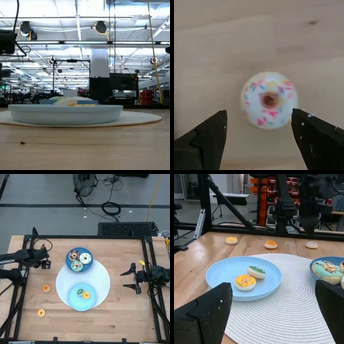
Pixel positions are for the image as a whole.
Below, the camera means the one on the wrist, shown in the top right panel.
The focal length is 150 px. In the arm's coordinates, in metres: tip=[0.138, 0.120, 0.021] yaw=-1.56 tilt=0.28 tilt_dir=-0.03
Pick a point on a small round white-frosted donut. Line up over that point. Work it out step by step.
Small round white-frosted donut: at (269, 99)
Going straight down, the gripper lands at: (255, 105)
Gap right in the image ~ 0.012 m
Gap up in the image ~ 0.005 m
Image right, in the arm's axes = (cos(yaw), sin(yaw)) = (cos(-1.56), sin(-1.56)) = (0.011, -1.000)
Image up, in the arm's axes = (-sin(yaw), cos(yaw)) = (1.000, 0.011)
Move = gap right * image right + gap up * image up = 0.012 * (0.011, -1.000) + 0.005 * (1.000, 0.011) = (0.005, -0.012) m
New position = tip + move = (0.138, 0.120) + (0.005, -0.012) = (0.143, 0.108) m
Distance to move = sqrt(0.005**2 + (-0.012)**2) = 0.013 m
Lined up before the move (within 0.02 m)? 0.013 < 0.02, so yes
